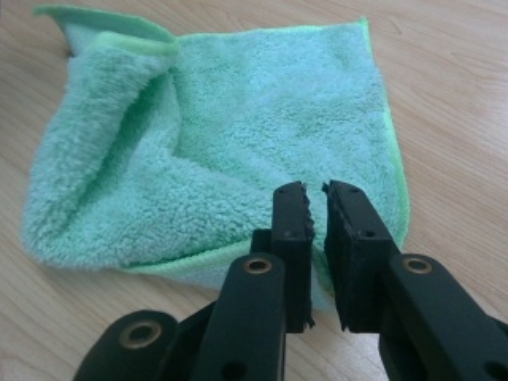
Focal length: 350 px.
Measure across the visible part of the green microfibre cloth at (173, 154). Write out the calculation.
True size ≈ 17.1 cm
Edge pixels: (39, 148), (400, 165)
Size in the image = sqrt((400 - 39)^2 + (165 - 148)^2) = 361 px
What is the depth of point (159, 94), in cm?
18.8
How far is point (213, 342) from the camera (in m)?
0.053
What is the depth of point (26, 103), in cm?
21.6
